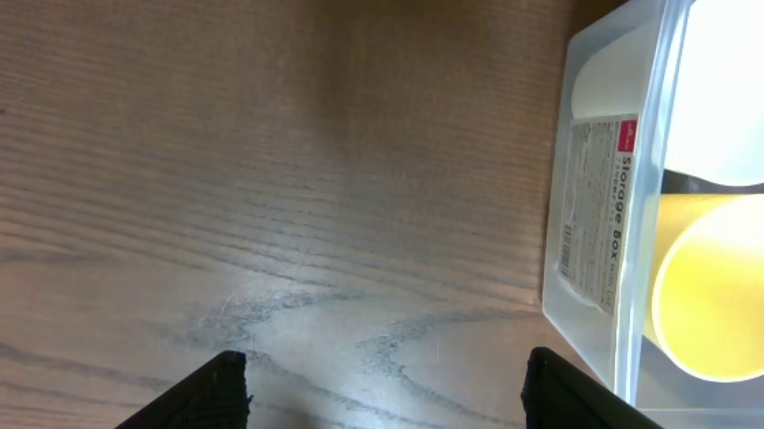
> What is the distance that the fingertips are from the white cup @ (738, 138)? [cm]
17.5cm
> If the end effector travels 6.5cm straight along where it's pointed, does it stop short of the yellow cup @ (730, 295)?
yes
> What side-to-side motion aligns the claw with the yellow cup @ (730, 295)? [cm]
16.2cm right
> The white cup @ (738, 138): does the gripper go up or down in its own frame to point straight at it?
up
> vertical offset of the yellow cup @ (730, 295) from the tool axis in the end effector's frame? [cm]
4.9cm down
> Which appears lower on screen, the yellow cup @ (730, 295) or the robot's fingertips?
the robot's fingertips
